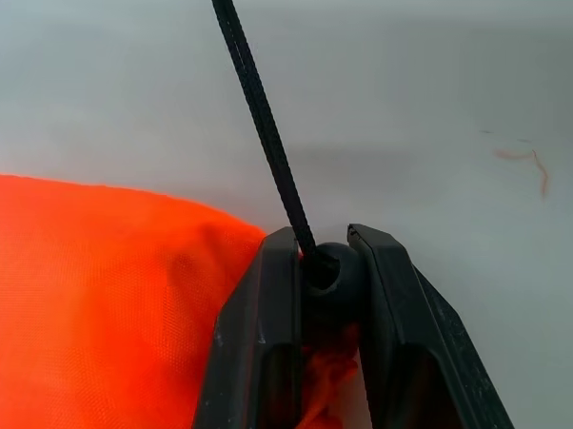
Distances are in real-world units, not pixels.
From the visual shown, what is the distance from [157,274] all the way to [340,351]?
0.04 meters

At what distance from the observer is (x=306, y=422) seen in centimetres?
7.5

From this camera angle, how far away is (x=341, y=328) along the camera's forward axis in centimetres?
7.7

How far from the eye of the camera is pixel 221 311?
0.219 ft

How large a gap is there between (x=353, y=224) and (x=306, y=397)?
39 mm

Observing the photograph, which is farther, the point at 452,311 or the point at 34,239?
the point at 34,239

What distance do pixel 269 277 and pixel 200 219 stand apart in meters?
0.03

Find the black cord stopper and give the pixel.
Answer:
(327, 270)

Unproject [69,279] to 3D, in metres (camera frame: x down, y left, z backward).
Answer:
(0.015, 0.050, -0.086)

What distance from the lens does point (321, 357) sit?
0.08 metres

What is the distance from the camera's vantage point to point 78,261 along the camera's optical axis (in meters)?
0.09

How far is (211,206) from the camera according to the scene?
0.10 metres

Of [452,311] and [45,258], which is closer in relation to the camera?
[452,311]

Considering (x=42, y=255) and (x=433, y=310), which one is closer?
(x=433, y=310)

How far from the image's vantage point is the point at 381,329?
0.220 ft

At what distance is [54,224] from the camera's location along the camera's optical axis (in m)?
0.10

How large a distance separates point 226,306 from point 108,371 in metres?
0.03

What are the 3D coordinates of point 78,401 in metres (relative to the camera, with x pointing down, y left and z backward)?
(0.037, 0.041, -0.074)
